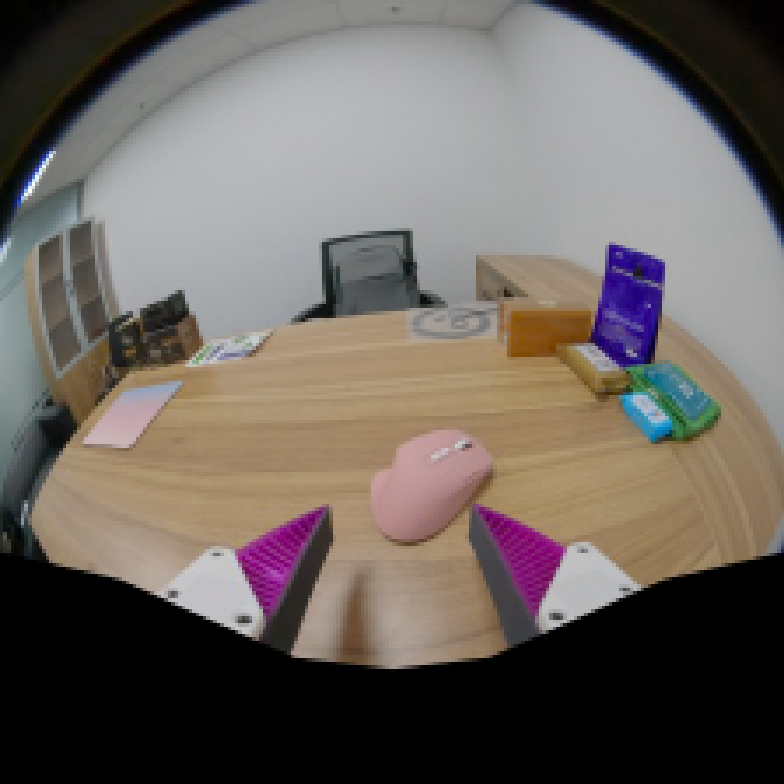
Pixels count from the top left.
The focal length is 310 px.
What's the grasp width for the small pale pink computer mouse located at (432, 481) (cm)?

7.2

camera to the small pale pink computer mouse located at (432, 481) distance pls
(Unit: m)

0.231

